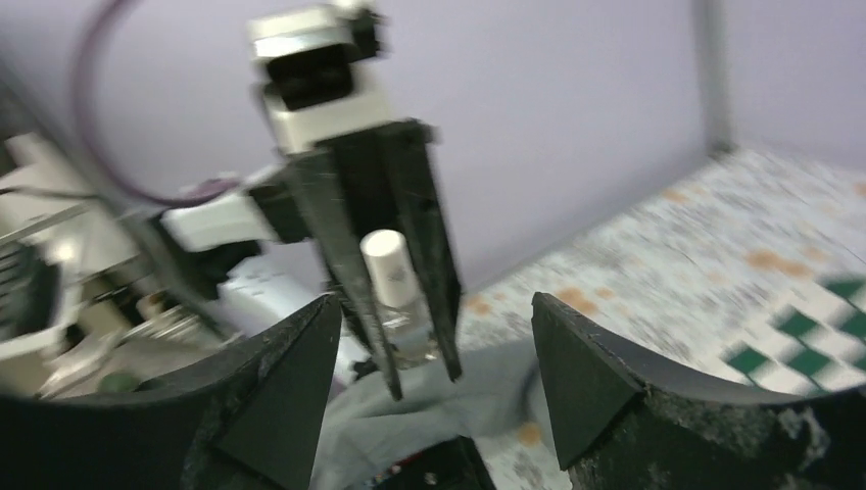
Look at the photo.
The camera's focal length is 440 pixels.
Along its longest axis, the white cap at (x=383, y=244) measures 3.3cm.
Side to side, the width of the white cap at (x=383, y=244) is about 1.7cm.
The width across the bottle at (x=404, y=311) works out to 1.9cm.
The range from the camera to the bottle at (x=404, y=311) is 18.9cm.
